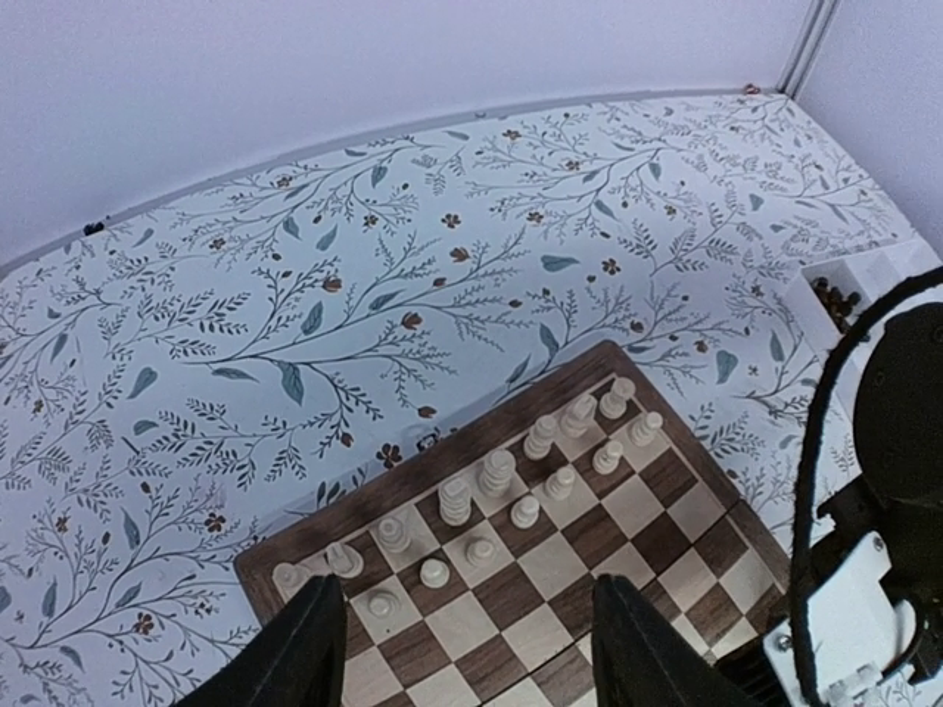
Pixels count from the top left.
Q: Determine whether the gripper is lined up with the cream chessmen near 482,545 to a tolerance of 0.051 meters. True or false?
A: False
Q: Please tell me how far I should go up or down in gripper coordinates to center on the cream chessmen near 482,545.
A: Down 11.5 centimeters.
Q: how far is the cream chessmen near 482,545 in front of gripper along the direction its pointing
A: 11.9 centimeters.
